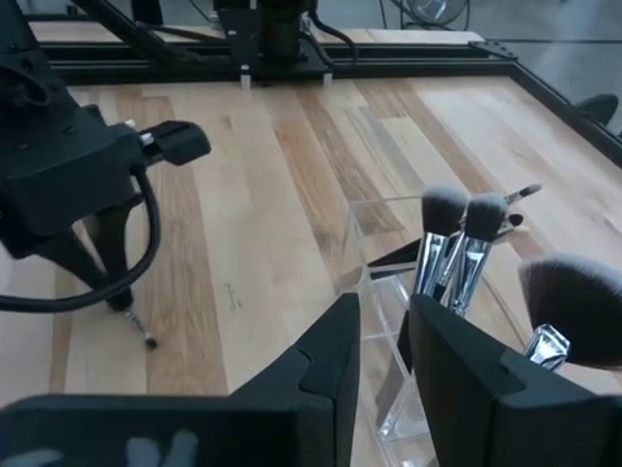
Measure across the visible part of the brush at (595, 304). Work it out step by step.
Real size ≈ 4.3 cm
Opposite edges: (594, 366), (597, 262)
Apparent size = √((597 − 594)² + (366 − 262)²) = 104 px
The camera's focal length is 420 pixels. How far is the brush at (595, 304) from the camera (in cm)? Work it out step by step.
Depth = focal length × real size / apparent size = 420 × 4.3 / 104 = 17.4 cm
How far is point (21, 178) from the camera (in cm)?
18.6
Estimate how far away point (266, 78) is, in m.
0.520
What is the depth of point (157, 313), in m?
0.281
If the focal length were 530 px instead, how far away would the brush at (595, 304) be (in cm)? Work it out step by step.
Depth = focal length × real size / apparent size = 530 × 4.3 / 104 = 21.9 cm
